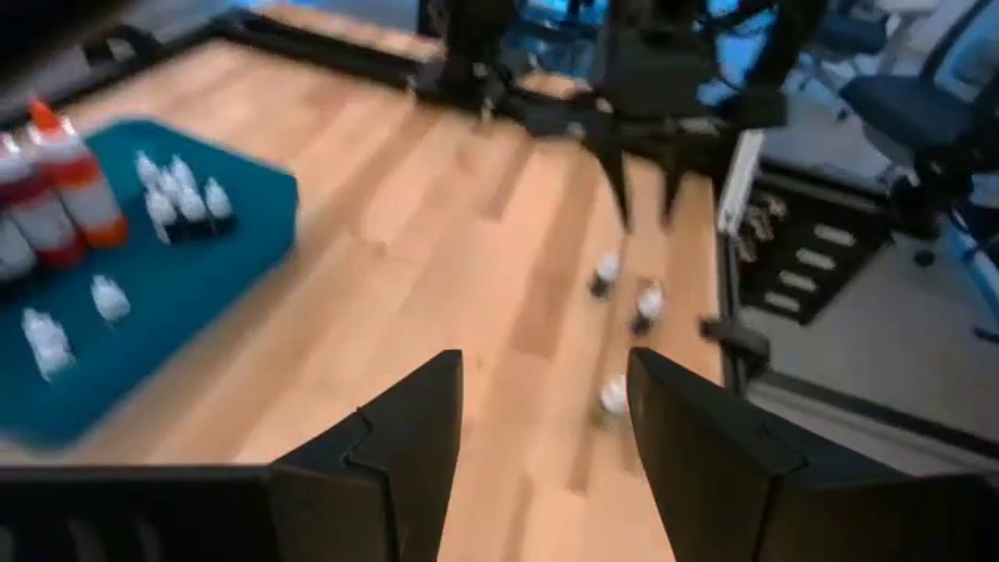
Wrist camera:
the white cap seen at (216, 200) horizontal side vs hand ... left
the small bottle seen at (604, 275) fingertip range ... 0.36 meters
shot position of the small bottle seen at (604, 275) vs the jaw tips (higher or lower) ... higher
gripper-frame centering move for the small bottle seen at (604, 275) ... right by 0.08 meters, down by 0.09 meters
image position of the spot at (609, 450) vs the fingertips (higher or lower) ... lower
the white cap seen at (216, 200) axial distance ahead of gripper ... 0.33 meters
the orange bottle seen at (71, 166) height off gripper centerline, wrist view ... up by 0.01 meters
